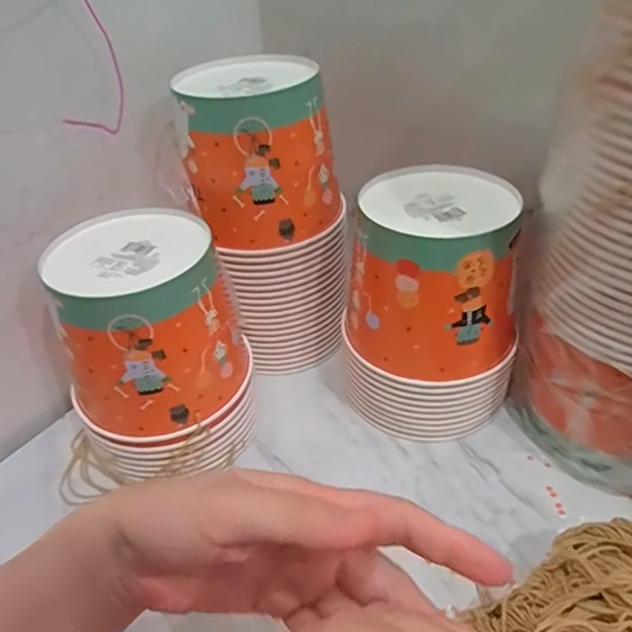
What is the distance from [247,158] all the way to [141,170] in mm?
153

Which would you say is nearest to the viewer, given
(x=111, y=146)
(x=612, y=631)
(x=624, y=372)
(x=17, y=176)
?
(x=612, y=631)

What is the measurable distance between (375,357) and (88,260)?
0.823ft

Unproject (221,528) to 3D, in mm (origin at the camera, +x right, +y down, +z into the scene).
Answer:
(-36, 80, 204)

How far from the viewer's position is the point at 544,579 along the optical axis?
358mm

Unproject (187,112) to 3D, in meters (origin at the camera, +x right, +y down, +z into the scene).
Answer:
(-0.105, -0.167, 0.445)

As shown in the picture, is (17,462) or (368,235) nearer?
(368,235)

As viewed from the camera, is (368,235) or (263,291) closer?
(368,235)

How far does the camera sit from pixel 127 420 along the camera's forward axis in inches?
17.18

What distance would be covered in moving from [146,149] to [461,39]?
324 millimetres

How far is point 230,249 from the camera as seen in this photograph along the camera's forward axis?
0.494 meters

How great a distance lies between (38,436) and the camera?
545 mm

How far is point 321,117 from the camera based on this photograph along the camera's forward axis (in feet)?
1.545

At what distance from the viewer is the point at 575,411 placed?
440 mm

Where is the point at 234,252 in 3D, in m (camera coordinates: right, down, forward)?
(-0.074, -0.058, 0.496)

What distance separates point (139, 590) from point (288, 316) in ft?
1.107

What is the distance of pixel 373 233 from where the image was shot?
0.430 metres

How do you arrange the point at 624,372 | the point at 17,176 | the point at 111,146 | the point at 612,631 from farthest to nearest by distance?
the point at 111,146 > the point at 17,176 > the point at 624,372 > the point at 612,631

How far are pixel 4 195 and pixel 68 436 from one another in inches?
9.36

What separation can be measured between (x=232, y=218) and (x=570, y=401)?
1.063ft

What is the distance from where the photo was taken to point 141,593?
241mm

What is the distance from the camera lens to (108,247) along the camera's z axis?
17.46 inches

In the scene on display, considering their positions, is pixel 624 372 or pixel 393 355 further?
pixel 393 355
